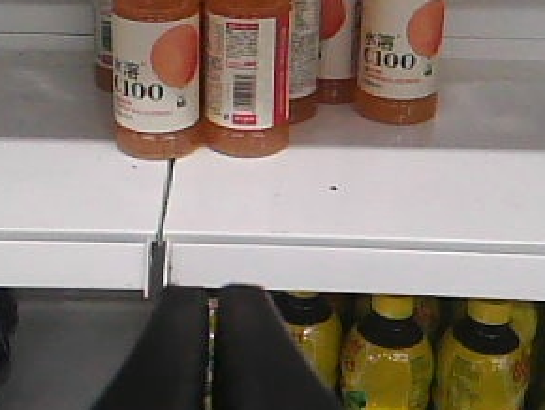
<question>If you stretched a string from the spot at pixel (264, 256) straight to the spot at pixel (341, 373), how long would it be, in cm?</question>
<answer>The distance is about 20.2 cm.</answer>
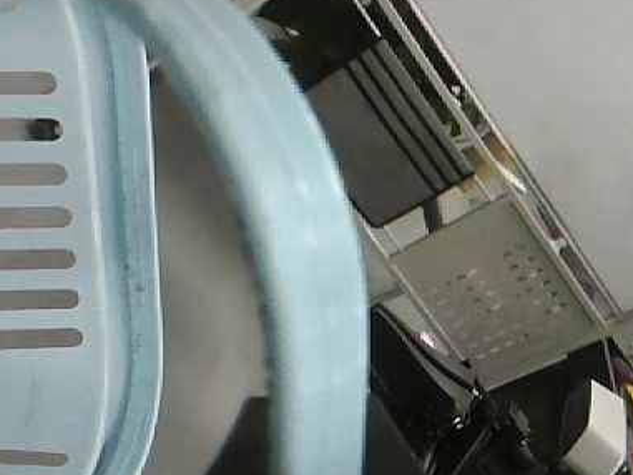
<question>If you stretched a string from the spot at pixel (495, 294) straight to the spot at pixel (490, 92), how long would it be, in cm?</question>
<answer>The distance is about 51.3 cm.</answer>
